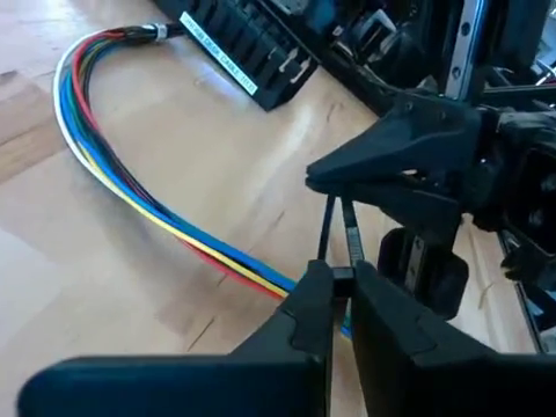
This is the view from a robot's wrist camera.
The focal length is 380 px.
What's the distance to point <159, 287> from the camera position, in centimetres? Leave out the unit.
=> 17.0
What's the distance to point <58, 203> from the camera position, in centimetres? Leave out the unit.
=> 17.0
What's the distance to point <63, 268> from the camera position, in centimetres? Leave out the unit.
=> 15.3
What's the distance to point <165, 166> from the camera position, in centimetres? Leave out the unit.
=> 21.6
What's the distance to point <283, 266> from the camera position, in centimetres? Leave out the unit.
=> 22.1
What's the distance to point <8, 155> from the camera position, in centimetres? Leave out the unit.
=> 17.0
